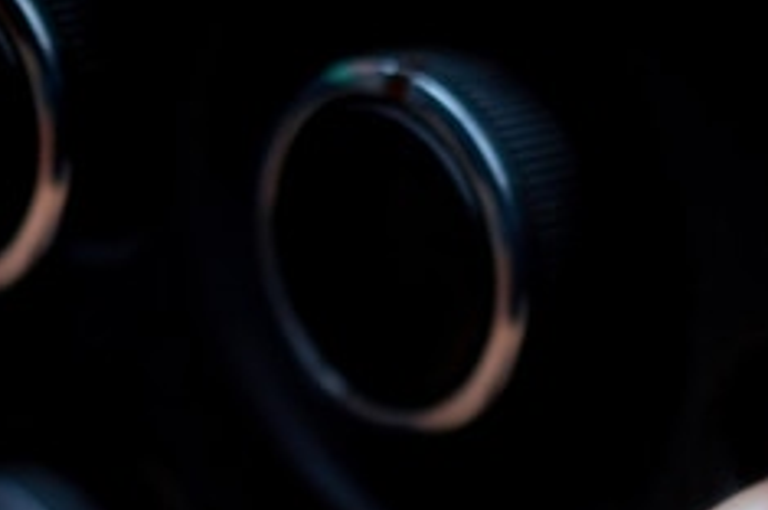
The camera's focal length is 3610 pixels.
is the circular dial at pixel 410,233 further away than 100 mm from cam Yep.
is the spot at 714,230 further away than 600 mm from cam Nope.
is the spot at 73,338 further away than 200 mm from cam Yep.
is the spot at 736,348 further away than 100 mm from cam Yep.
